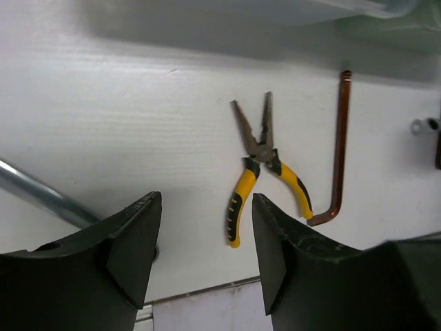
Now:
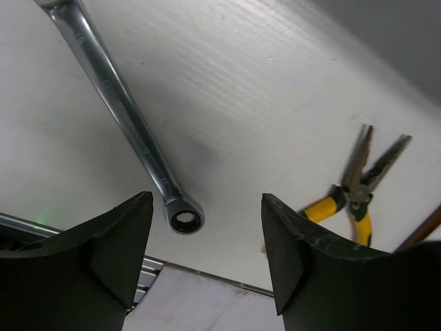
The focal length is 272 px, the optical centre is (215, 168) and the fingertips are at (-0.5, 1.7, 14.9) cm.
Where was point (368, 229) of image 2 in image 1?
[293, 176]
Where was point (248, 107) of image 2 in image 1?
[133, 137]
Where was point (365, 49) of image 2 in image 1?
[190, 52]
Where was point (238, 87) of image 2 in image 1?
[115, 127]
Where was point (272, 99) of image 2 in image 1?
[148, 121]
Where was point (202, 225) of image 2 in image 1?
[157, 251]
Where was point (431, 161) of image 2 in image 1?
[301, 100]
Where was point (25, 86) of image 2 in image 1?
out of view
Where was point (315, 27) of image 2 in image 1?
[143, 57]
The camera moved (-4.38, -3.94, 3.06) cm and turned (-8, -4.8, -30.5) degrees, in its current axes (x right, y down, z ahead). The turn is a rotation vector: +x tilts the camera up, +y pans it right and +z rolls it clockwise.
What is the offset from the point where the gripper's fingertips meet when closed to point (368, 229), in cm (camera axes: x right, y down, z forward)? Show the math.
Match in image 1: (293, 176)
Lens distortion: small
Corrected for the turn = (293, 176) rotated by (8, 4.8, 30.5) degrees = (311, 185)
Disparity in x = 311 - 368 = -57 px
Pixels from centre = 311 - 215 = 96 px
Depth = (focal length * move right - pixels from centre * move ahead) / disparity = (272 * (-4.38) - 96 * 3.06) / (-57) = (-1191.36 - 293.76) / (-57) = -1485.12 / (-57) = 26.1 cm
Right of the camera ~ 14.9 cm
Down from the camera ~ 6.0 cm
From the fingertips = (right, down, depth) - fingertips = (14.9, 6.0, 26.1) - (-0.5, 1.7, 14.9) = (15.4, 4.3, 11.2) cm
Would closing now pinch that exact spot? no
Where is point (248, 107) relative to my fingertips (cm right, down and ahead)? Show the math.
Match in image 1: (133, 137)
Lens distortion: small
Corrected for the turn = (133, 137) rotated by (8, 4.8, 30.5) degrees = (191, 68)
Disparity in x = 191 - 248 = -57 px
Pixels from centre = 191 - 215 = -24 px
Depth = (focal length * move right - pixels from centre * move ahead) / disparity = (272 * (-4.38) - (-24) * 3.06) / (-57) = (-1191.36 - (-73.44)) / (-57) = -1117.92 / (-57) = 19.6 cm
Right of the camera = (x - centre x) * depth / focal length = (248 - 215) * 19.6 / 272 = 2.4 cm
Down from the camera = (y - centre y) * depth / focal length = (107 - 168) * 19.6 / 272 = -4.4 cm
From the fingertips = (right, down, depth) - fingertips = (2.4, -4.4, 19.6) - (-0.5, 1.7, 14.9) = (2.9, -6.1, 4.7) cm
Would closing now pinch that exact spot? no
